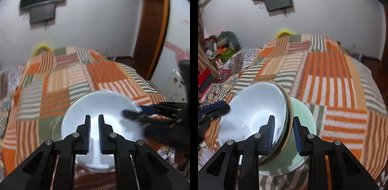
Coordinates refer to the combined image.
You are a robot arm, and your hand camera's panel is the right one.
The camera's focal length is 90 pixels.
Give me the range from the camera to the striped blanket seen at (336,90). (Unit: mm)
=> Close to 234 mm.
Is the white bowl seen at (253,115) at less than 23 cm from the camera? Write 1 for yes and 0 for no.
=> 1
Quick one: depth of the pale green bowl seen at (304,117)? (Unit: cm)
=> About 18.5 cm.
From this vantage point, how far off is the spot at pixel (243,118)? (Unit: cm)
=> I'd estimate 15.2 cm.
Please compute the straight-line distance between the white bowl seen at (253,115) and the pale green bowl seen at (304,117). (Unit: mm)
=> The distance is about 104 mm.
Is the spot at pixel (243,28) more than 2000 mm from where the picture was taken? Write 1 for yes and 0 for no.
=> 0
